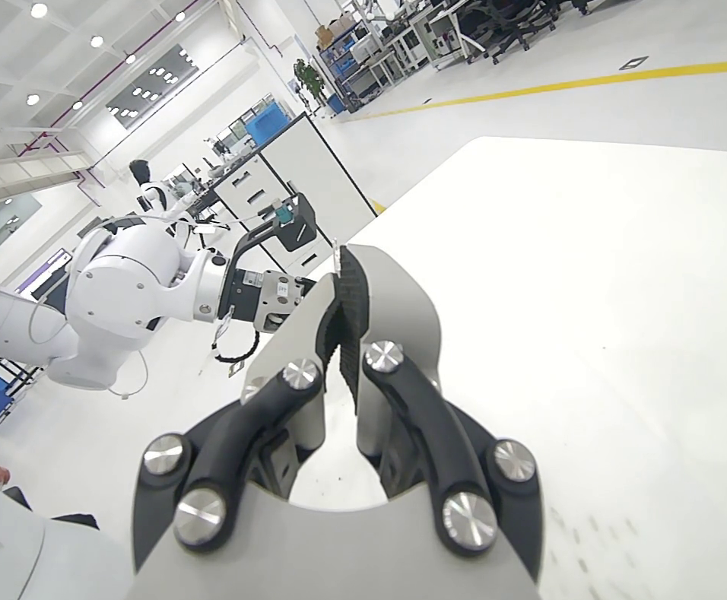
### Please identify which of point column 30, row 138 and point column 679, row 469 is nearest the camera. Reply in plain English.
Point column 679, row 469, I think.

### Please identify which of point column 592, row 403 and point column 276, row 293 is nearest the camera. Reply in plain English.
Point column 592, row 403, I think.

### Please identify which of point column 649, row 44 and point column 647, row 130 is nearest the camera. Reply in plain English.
Point column 647, row 130, I think.

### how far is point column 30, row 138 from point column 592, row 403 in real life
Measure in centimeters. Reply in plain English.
Roughly 730.4 centimeters.

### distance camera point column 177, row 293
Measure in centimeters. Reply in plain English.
Maybe 35.4 centimeters.

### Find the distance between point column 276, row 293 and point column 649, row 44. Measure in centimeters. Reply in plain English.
Roughly 301.5 centimeters.

